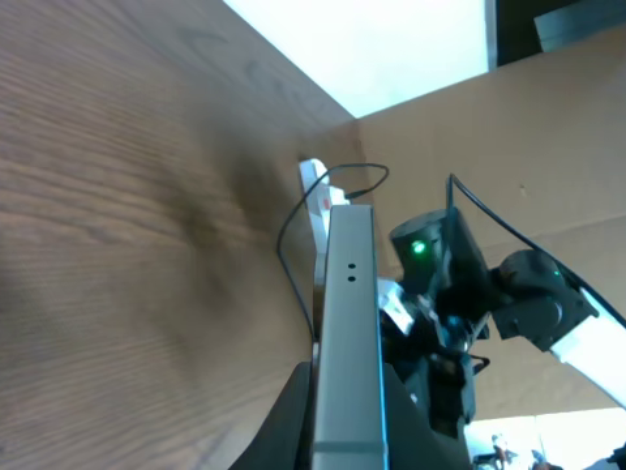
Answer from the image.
Query: What's the extra depth of the point at (18, 338) beyond the phone located at (350, 294)?
1. 7.1 inches
2. 3.5 inches
Result: 1.
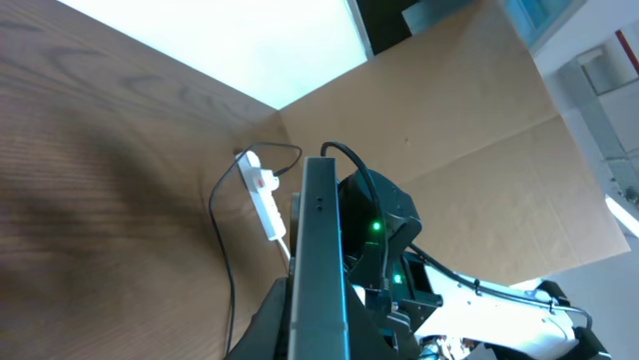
Query: What's the extra depth of the point at (567, 21) beyond the point at (562, 201)?
1. 48.0 inches
2. 84.1 inches
Result: 1.
